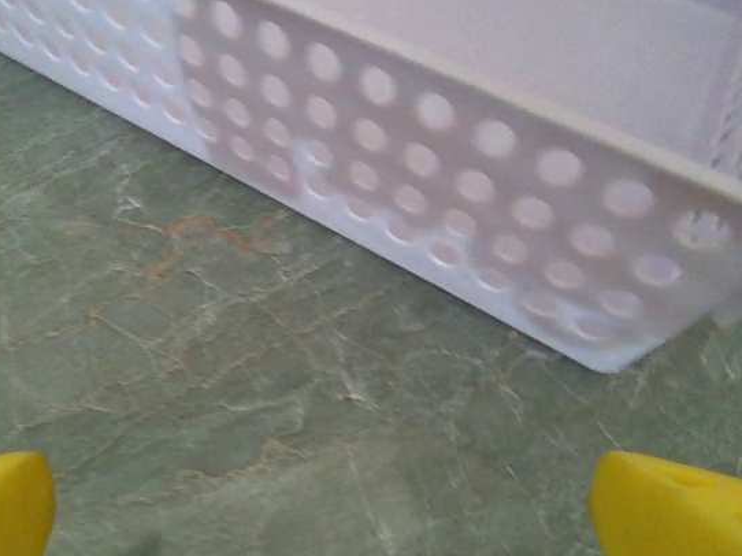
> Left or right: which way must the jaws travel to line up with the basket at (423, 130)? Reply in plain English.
To center on the basket at (423, 130), the arm must translate right.
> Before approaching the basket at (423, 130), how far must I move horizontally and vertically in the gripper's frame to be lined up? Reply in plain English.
The sideways and vertical offset from the gripper's axis to the basket at (423, 130) is 0.9 inches right and 1.9 inches up.
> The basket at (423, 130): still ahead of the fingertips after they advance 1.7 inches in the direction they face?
Yes
